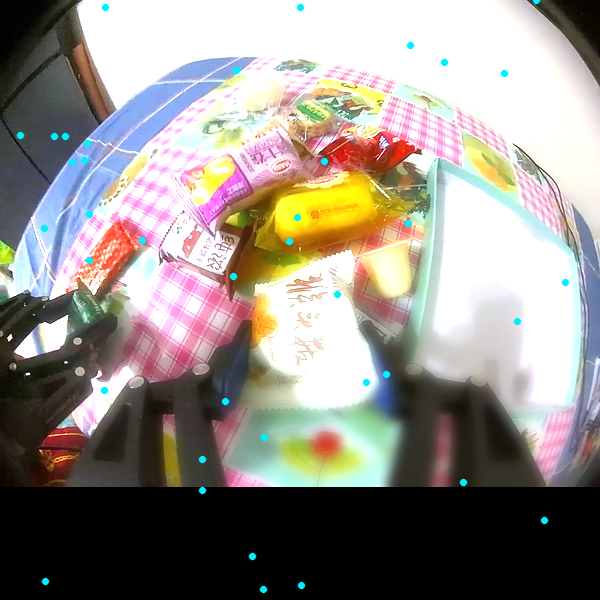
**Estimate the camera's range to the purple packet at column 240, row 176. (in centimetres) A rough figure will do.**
Looking through the camera, the purple packet at column 240, row 176 is about 14 centimetres away.

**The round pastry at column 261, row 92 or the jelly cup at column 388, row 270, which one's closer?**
Of the jelly cup at column 388, row 270 and the round pastry at column 261, row 92, the shallower in depth is the jelly cup.

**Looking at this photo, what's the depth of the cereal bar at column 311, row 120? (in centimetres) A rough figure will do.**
Seen from the camera, the cereal bar at column 311, row 120 lies at a depth of 22 centimetres.

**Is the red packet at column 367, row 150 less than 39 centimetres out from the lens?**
yes

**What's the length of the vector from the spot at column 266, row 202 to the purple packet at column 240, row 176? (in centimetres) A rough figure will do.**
The spot at column 266, row 202 and the purple packet at column 240, row 176 are 3 centimetres apart.

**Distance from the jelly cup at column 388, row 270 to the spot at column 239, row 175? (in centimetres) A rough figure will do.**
The spot at column 239, row 175 and the jelly cup at column 388, row 270 sit about 12 centimetres from each other.

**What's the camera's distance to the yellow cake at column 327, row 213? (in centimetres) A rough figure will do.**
In camera coordinates, the yellow cake at column 327, row 213 has a depth of 15 centimetres.

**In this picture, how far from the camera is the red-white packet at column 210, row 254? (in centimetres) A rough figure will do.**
Looking through the camera, the red-white packet at column 210, row 254 is about 15 centimetres away.

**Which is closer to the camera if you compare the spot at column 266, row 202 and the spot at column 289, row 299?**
Of the spot at column 266, row 202 and the spot at column 289, row 299, the camera is closer to the spot at column 289, row 299.

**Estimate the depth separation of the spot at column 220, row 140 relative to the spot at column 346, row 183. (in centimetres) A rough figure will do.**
Subtracting the depth of the spot at column 346, row 183 from that of the spot at column 220, row 140 gives 9 centimetres.

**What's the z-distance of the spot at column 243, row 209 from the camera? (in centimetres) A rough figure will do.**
The camera sees the spot at column 243, row 209 at a depth of 16 centimetres.

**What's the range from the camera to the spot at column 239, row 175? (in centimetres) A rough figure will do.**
Relative to the camera, the spot at column 239, row 175 sits at a depth of 14 centimetres.

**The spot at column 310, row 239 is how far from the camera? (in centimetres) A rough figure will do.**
In this image, the depth of the spot at column 310, row 239 is roughly 16 centimetres.

